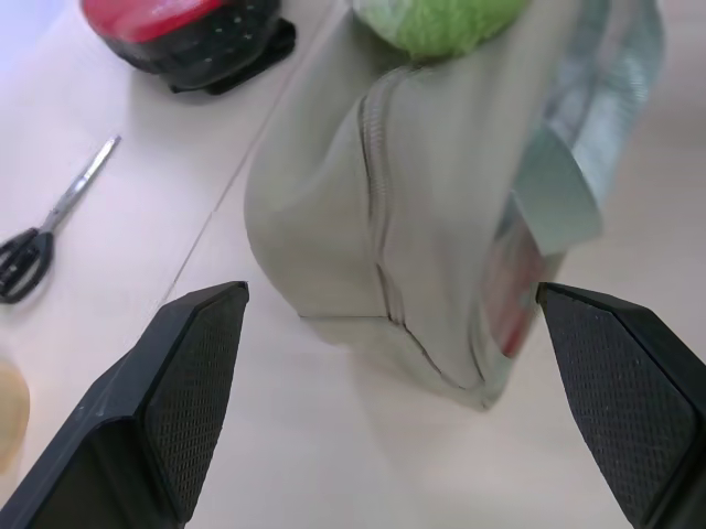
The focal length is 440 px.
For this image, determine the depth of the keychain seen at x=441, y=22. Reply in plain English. The keychain seen at x=441, y=22 sits 11.7 centimetres from the camera.
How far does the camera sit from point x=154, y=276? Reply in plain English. Point x=154, y=276 appears at a camera distance of 31.4 centimetres.
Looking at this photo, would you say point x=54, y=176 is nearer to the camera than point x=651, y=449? no
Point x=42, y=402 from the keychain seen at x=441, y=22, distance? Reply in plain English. Going straight from point x=42, y=402 to the keychain seen at x=441, y=22 covers 34.3 centimetres.
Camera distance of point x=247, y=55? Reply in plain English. The image puts point x=247, y=55 at a depth of 35.6 centimetres.
